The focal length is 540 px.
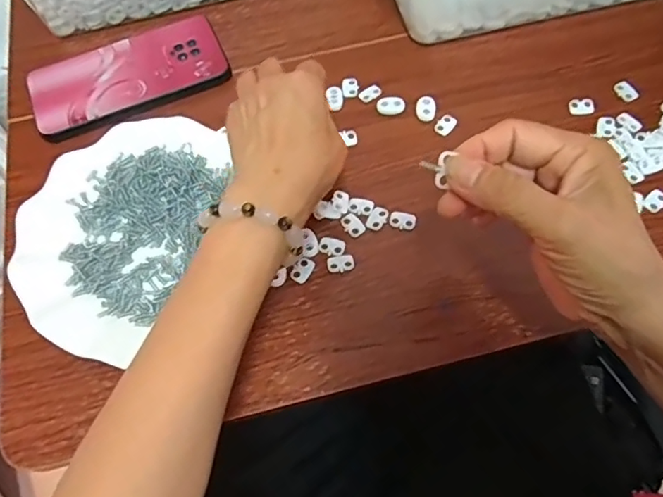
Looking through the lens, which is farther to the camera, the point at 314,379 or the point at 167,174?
the point at 167,174

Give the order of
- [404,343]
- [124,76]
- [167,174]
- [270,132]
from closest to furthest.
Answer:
[270,132] < [404,343] < [167,174] < [124,76]

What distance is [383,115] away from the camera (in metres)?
0.442

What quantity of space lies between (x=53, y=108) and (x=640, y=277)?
44.0 centimetres

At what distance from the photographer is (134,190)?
0.407 m

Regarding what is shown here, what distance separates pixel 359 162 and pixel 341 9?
0.172 meters

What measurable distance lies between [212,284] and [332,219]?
0.477ft

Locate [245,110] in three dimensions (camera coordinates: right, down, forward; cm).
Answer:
(-5.5, -8.9, 34.8)

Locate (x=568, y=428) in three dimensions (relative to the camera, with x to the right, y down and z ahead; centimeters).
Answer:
(22.7, 17.2, 51.6)

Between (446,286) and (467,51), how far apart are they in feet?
0.713

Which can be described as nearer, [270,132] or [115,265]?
[270,132]

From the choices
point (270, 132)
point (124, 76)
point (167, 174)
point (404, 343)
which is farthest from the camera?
point (124, 76)

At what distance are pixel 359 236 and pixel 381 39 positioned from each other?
19.4 cm

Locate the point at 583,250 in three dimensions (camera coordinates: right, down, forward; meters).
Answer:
(0.114, 0.001, 0.244)

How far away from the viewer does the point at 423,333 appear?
36.7cm

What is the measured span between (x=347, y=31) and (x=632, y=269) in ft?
1.118

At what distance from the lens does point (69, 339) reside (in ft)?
1.142

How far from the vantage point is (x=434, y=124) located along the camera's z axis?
17.15 inches

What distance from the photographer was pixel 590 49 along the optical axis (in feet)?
1.517

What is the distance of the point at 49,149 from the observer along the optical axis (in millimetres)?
442

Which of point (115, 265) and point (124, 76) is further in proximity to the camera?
point (124, 76)

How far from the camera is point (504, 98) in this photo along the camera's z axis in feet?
1.460

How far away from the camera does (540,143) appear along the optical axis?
27.3 centimetres
